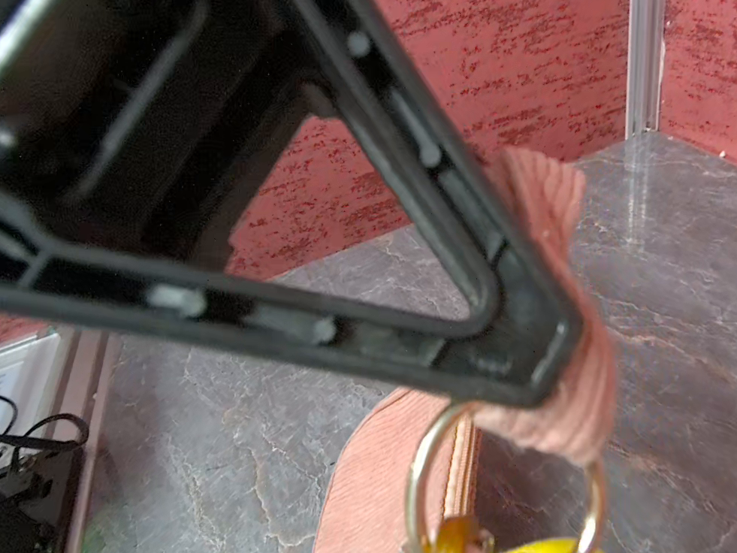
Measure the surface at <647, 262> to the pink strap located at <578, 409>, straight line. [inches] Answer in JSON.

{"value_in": 17.8}

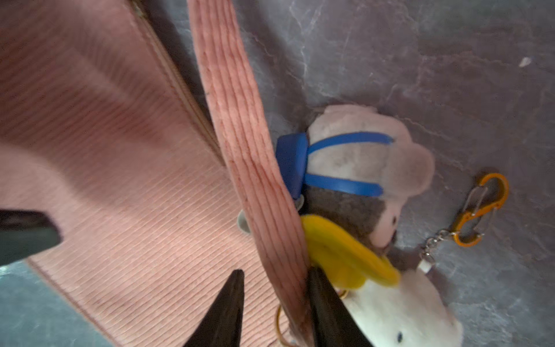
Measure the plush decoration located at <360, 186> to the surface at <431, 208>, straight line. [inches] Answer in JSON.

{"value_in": 4.2}

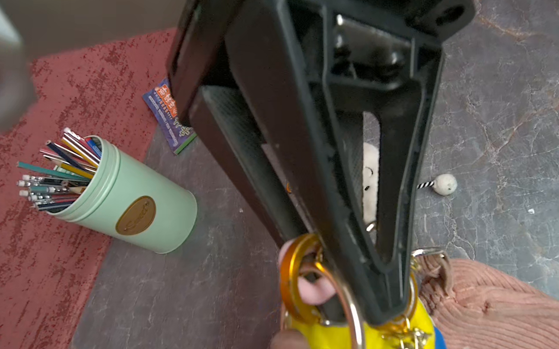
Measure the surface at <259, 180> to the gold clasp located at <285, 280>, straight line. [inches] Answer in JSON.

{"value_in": 1.2}

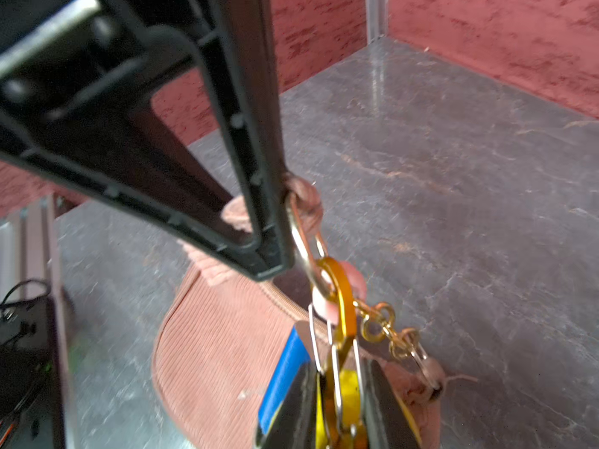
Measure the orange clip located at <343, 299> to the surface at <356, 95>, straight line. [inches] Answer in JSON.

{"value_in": 19.8}

